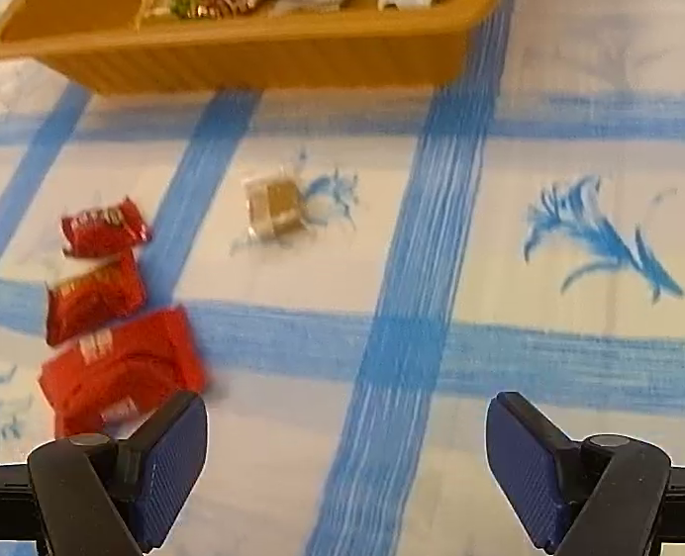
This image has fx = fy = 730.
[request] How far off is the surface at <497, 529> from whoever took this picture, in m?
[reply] The distance between the lens and the surface at <497, 529> is 0.211 meters.
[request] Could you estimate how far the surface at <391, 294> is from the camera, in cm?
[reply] The distance from the camera to the surface at <391, 294> is 26.9 centimeters.
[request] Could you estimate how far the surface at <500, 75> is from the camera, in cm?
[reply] Seen from the camera, the surface at <500, 75> lies at a depth of 31.1 centimeters.
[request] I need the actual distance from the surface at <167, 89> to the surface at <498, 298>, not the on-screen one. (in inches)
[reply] distance from the surface at <167, 89> to the surface at <498, 298> is roughly 8.6 inches
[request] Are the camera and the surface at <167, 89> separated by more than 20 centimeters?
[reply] yes
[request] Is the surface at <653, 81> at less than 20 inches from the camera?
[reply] yes
